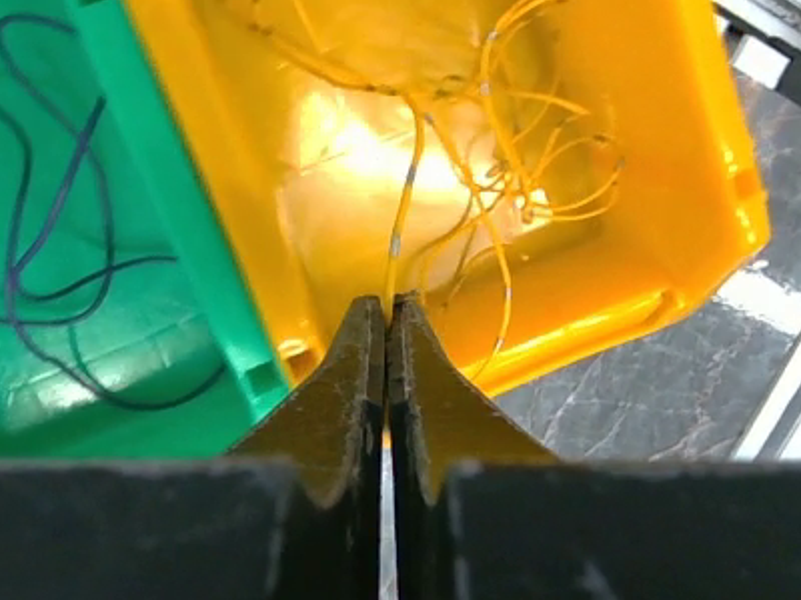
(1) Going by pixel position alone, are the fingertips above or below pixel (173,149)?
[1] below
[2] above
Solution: [1]
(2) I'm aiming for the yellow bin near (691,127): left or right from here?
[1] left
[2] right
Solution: [2]
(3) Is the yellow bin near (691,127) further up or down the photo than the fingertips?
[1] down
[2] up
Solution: [2]
